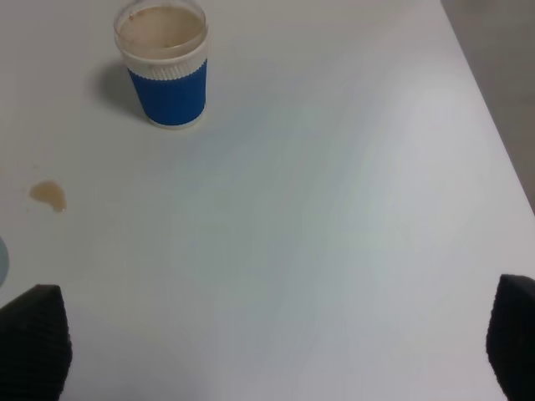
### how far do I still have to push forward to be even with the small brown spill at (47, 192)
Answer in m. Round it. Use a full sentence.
Along where the gripper points, the separation between its tips and the small brown spill at (47, 192) is 0.29 metres.

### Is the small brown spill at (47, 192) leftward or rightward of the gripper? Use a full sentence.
The lateral correction needed for the small brown spill at (47, 192) is to the left.

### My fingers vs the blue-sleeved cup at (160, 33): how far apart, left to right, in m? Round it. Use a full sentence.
Lining my fingers up with the blue-sleeved cup at (160, 33) takes a sideways move of 0.09 metres to the left.

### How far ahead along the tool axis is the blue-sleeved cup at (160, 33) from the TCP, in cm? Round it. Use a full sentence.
In the pointing direction, the distance still to close between the jaws and the blue-sleeved cup at (160, 33) is 36 centimetres.

